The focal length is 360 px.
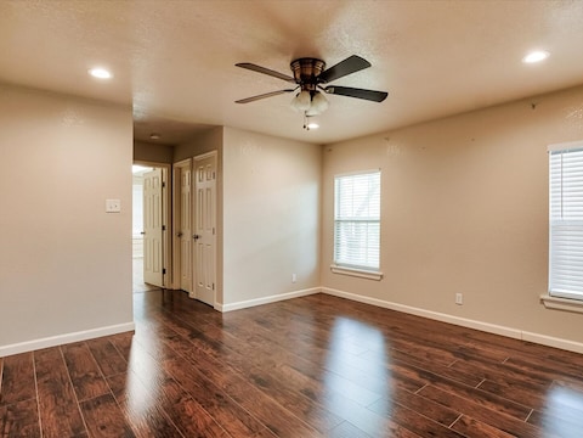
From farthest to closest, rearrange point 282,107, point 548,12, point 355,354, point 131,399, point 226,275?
1. point 226,275
2. point 282,107
3. point 355,354
4. point 131,399
5. point 548,12

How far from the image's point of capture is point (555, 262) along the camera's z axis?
129 inches

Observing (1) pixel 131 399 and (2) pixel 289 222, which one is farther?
(2) pixel 289 222

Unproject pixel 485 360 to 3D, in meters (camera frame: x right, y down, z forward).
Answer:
(1.68, 1.22, 3.01)

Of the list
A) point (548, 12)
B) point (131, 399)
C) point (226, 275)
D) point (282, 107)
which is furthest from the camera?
point (226, 275)

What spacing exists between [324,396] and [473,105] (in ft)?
10.4

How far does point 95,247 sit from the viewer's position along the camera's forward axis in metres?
3.71

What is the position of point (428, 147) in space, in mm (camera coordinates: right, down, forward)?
(1686, -875, 4324)

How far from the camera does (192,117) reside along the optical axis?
429cm

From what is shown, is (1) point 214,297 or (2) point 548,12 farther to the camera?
(1) point 214,297

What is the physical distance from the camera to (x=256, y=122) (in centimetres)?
448

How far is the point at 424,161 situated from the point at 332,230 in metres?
1.87

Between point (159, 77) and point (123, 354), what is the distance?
2445 mm

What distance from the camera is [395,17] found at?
6.94 feet

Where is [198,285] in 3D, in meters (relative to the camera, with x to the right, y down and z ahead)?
(-1.38, 0.99, 5.43)

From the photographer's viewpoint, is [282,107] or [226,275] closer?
[282,107]

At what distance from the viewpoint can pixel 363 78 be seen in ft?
9.88

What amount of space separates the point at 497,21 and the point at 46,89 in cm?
374

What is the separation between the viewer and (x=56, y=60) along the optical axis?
2800 mm

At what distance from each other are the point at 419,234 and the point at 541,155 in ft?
5.19

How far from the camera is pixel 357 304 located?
16.5ft

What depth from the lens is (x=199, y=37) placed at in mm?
2396

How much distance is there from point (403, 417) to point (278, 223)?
3424 millimetres
